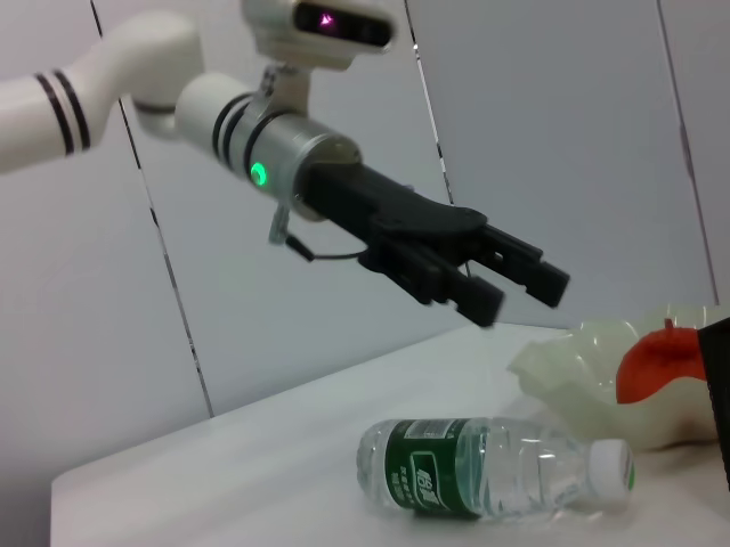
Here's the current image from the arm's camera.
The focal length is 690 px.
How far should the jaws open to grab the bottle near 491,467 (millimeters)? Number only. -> 62
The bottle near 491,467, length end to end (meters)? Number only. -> 0.177
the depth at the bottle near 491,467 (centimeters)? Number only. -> 42.0
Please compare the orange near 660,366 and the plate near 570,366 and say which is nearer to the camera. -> orange
